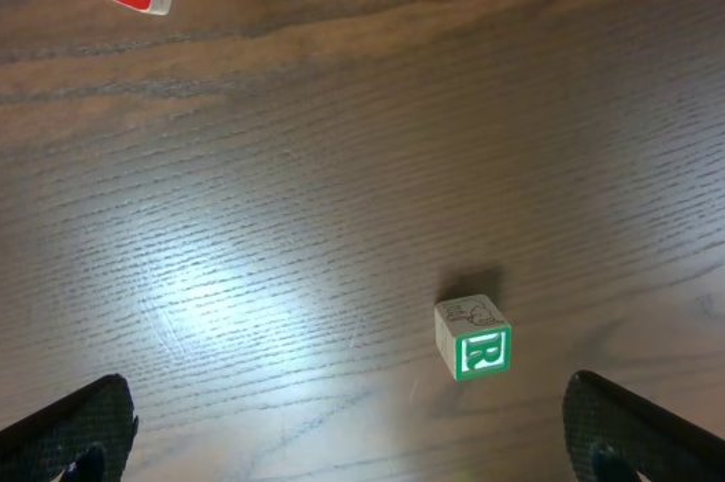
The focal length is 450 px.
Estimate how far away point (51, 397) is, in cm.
23.7
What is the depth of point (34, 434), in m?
0.070
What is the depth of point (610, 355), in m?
0.283
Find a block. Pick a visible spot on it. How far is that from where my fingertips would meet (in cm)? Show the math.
Where the fingertips would meet: at (338, 407), depth ≈ 9.5 cm
Block: at (473, 329), depth ≈ 22.3 cm
Forward = object depth − fingertip depth = 22.3 − 9.5 = 12.8 cm
Right of the fingertips ≈ 6.7 cm
Down from the fingertips ≈ 0.8 cm
Distance = √(forward² + right² + down²) = √(12.8² + 6.7² + 0.8²) = 14.5 cm
